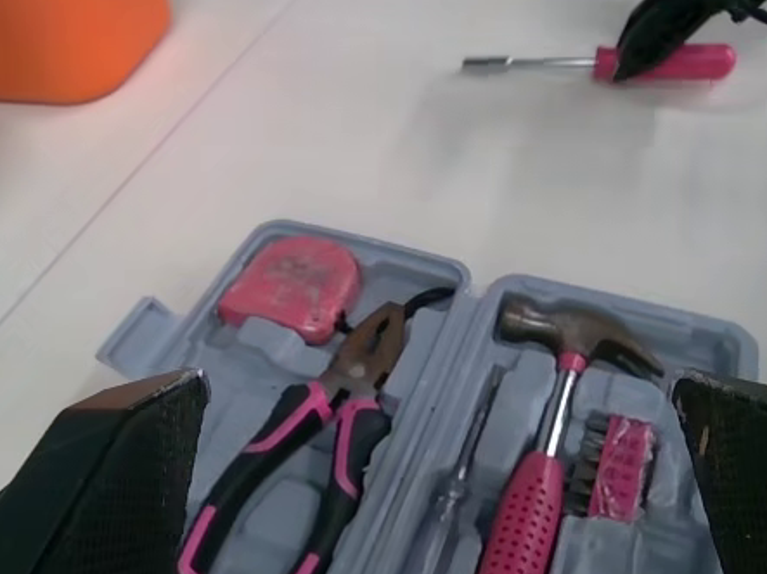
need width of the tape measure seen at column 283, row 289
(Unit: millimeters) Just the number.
59
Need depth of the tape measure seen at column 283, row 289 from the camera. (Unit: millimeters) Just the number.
330
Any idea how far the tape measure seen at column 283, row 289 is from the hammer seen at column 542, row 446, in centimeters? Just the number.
14.3
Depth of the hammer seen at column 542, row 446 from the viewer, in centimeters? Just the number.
27.0
